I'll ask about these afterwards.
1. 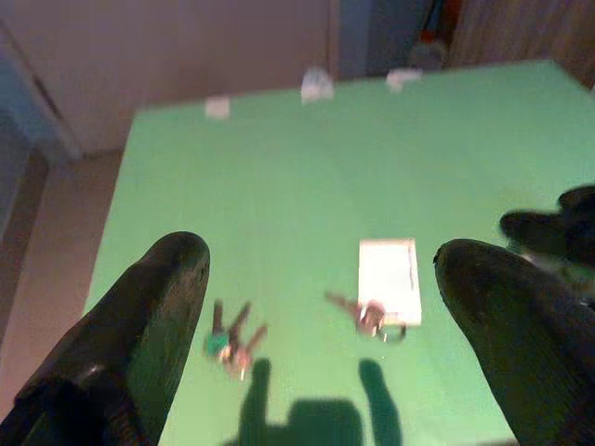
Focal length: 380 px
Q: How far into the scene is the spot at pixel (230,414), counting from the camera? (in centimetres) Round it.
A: 27 cm
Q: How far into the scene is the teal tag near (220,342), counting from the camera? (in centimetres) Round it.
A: 30 cm
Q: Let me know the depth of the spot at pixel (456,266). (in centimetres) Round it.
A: 9 cm
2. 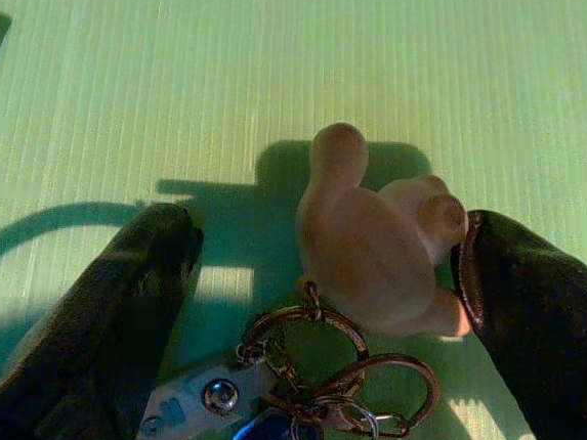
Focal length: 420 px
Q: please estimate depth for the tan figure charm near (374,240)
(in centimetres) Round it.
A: 9 cm
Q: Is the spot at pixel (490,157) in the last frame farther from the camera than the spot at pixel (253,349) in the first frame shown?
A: no
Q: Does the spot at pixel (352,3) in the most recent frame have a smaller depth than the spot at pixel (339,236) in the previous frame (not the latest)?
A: yes
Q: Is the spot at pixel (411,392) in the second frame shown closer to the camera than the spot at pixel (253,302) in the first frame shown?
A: yes
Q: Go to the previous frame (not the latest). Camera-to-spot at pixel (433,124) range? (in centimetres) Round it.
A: 47 cm
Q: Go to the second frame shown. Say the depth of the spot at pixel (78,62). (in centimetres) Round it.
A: 12 cm
